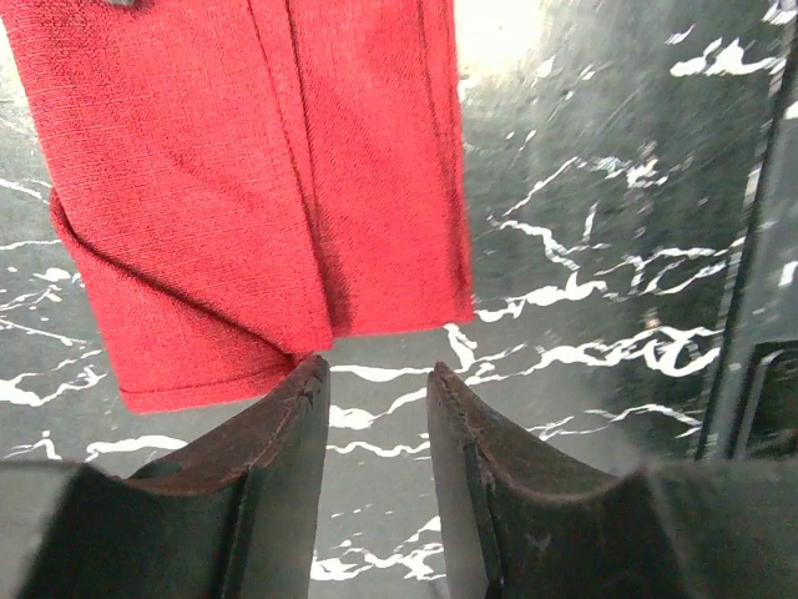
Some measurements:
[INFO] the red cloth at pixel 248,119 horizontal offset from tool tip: Left: 5 cm.
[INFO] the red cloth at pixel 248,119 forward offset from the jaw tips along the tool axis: 10 cm.
